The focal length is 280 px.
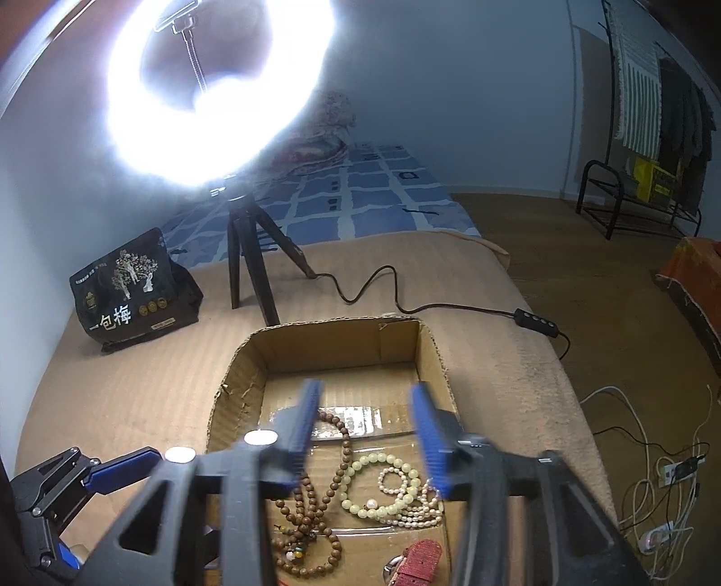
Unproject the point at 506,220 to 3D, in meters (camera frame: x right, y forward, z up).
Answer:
(0.732, 1.222, 0.471)

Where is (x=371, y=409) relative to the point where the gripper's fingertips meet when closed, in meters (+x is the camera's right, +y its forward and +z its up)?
(0.006, 0.113, -0.051)

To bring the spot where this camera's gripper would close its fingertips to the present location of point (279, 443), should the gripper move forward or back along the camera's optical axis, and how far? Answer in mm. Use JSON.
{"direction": "back", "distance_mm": 52}

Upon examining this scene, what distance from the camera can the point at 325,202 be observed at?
68.6 cm

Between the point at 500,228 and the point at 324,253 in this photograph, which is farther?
the point at 500,228

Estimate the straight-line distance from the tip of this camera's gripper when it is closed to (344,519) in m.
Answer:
0.131

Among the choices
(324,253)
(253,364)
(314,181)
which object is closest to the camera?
(253,364)

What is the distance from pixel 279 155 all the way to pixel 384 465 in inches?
40.50

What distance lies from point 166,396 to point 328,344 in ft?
0.741

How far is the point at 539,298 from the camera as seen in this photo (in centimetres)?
81.0

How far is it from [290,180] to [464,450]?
0.999 metres

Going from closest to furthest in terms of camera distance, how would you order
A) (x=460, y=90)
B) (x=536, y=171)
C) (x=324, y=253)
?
(x=324, y=253) → (x=460, y=90) → (x=536, y=171)

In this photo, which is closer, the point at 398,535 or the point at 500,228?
the point at 398,535

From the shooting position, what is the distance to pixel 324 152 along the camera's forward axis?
890 mm

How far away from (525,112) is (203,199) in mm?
1762

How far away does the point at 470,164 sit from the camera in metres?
1.378

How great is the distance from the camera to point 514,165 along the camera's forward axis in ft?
4.445

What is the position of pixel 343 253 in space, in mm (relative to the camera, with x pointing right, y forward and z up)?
(-32, 451, 99)

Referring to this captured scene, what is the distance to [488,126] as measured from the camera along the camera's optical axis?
120.1cm

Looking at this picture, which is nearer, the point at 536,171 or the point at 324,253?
the point at 324,253

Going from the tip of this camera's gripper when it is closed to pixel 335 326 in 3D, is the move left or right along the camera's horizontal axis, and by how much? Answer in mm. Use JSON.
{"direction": "left", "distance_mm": 26}

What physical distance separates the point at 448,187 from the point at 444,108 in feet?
1.619

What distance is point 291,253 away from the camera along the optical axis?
1.202ft

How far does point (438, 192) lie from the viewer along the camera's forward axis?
670 millimetres

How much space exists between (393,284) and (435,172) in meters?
1.348

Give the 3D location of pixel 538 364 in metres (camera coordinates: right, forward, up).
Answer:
(0.197, 0.264, -0.058)

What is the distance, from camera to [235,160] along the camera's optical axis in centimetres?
22.3
